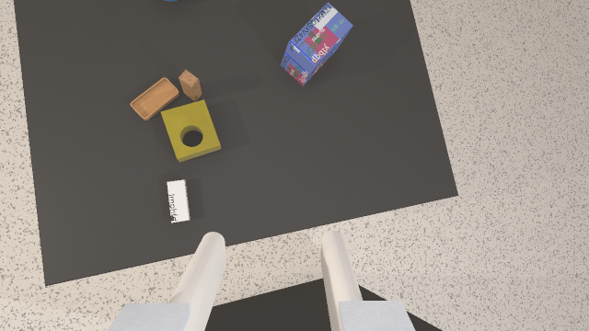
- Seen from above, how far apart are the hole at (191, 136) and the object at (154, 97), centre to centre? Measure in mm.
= 91
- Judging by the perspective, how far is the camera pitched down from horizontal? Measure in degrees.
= 76
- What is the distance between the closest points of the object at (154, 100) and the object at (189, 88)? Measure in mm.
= 8
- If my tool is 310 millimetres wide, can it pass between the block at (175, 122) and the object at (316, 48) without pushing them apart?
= No
